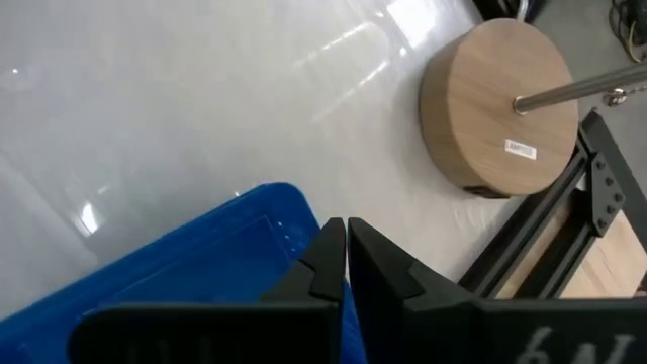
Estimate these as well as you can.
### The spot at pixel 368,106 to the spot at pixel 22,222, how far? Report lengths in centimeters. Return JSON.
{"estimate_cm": 21.6}

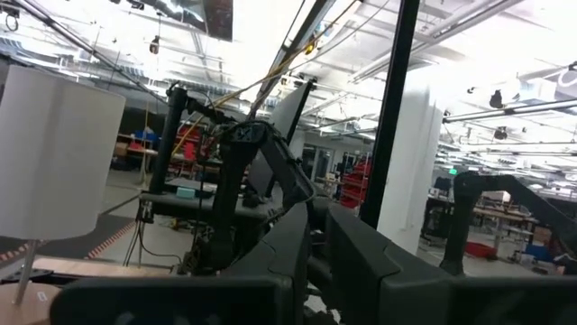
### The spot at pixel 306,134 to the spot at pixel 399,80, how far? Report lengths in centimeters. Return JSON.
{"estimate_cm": 456.7}

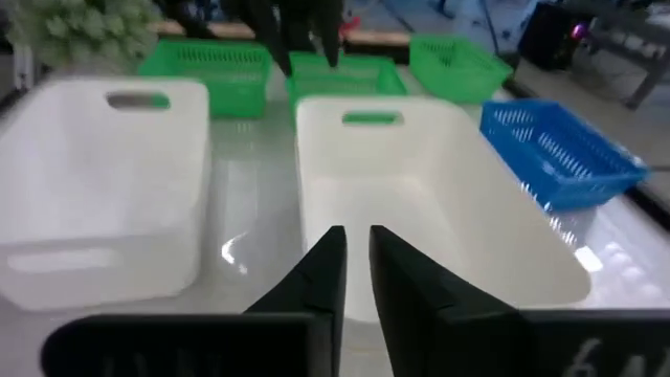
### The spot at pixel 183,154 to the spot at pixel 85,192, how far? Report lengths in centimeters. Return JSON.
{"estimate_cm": 9.5}

